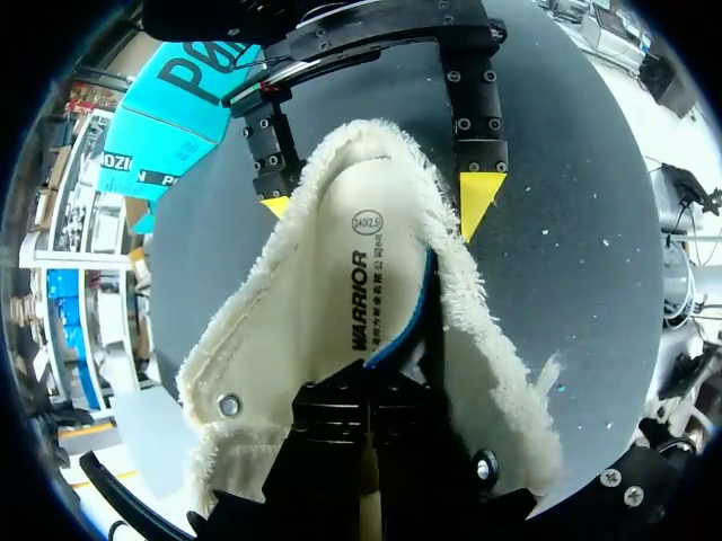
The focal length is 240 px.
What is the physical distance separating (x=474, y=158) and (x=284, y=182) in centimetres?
8.1

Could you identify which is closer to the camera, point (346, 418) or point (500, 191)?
point (346, 418)

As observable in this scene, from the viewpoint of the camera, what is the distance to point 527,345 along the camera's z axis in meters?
0.10

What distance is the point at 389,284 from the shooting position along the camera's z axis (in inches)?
3.85

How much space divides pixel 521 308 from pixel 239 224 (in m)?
0.22

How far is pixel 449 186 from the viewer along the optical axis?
0.396 feet

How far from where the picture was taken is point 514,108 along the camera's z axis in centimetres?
10.2

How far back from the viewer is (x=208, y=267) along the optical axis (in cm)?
21.4

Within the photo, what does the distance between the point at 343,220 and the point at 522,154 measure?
0.360 ft

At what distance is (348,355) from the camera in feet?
0.34

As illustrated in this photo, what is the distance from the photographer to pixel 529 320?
103 mm

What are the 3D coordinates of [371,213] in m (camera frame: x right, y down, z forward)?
(0.002, -0.027, 0.101)

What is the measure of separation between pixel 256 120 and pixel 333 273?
0.275 feet

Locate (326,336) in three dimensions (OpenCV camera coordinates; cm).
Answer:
(-1.8, 2.6, 10.1)

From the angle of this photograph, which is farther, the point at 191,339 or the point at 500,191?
the point at 191,339

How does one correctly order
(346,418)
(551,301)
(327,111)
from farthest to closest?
1. (327,111)
2. (551,301)
3. (346,418)

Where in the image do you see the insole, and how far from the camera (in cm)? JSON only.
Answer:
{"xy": [368, 281], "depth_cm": 10.0}

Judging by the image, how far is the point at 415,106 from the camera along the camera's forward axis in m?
0.13
